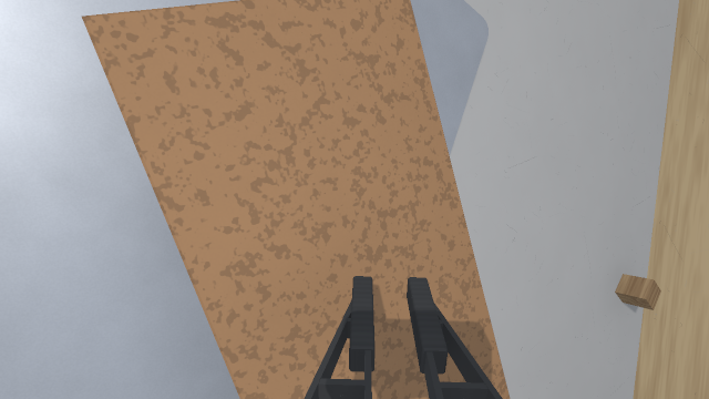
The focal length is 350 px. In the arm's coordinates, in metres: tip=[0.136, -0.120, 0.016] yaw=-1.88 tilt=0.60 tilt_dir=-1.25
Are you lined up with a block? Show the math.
Block: pixel (638, 292)
Spot straight below the gripper: (366, 276)
Offset right in the picture ≈ 0.295 m
Offset up in the picture ≈ -0.052 m
Picture right, in the arm's axes = (cos(yaw), sin(yaw)) = (cos(-1.88), sin(-1.88)) = (-0.304, -0.953)
Picture up, in the arm's axes = (-sin(yaw), cos(yaw)) = (0.953, -0.304)
Move = offset right · picture right + offset up · picture up = 0.295 · (-0.304, -0.953) + (-0.052) · (0.953, -0.304) = (-0.139, -0.265) m
New position = tip + move = (0.136, -0.120) + (-0.139, -0.265) = (-0.003, -0.385) m
Length of the move = √((-0.139)² + (-0.265)²) = 0.299 m
Lined up (within 0.02 m)? 0.299 ≥ 0.02, so no
